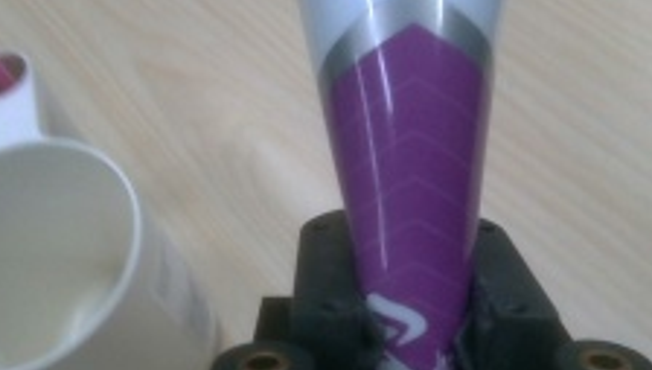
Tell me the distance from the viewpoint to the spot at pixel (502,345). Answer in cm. Depth: 7.1 cm.
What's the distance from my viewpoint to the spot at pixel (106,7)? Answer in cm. Depth: 38.9 cm.
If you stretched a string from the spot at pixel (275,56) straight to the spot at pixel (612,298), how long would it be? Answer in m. Straight line: 0.208 m.
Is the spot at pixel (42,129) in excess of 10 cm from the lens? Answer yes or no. Yes
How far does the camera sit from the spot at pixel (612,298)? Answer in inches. That's 10.0 in.
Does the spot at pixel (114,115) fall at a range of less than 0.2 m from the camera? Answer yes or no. No
